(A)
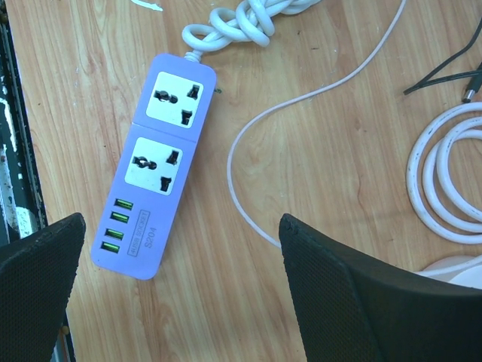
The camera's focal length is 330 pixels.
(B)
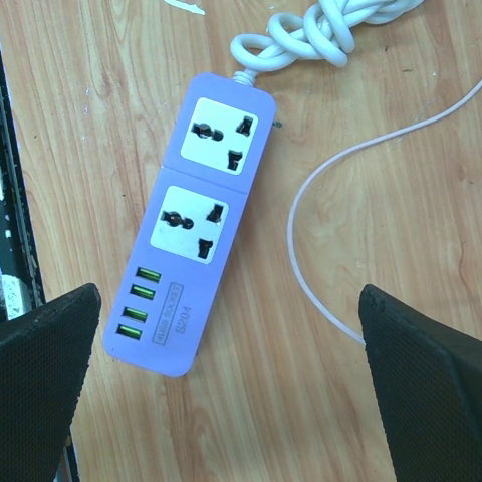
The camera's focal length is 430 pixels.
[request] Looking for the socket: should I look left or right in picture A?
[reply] left
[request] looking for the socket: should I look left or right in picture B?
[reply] left
